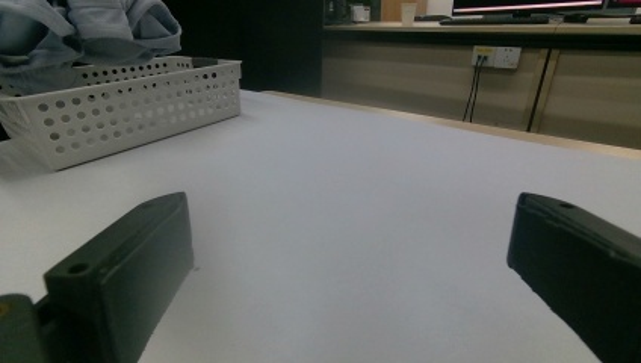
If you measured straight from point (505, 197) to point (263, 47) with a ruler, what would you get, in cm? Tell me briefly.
The Euclidean distance from point (505, 197) to point (263, 47) measures 105.1 cm.
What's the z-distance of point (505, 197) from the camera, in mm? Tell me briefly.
Point (505, 197) lies at roughly 284 mm from the camera.
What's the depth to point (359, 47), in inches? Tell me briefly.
Point (359, 47) has a depth from the camera of 64.5 in.
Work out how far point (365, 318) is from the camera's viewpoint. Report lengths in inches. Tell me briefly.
Seen from the camera, point (365, 318) lies at a depth of 7.1 in.
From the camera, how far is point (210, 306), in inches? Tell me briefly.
Seen from the camera, point (210, 306) lies at a depth of 7.5 in.
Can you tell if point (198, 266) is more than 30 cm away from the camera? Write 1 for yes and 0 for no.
0
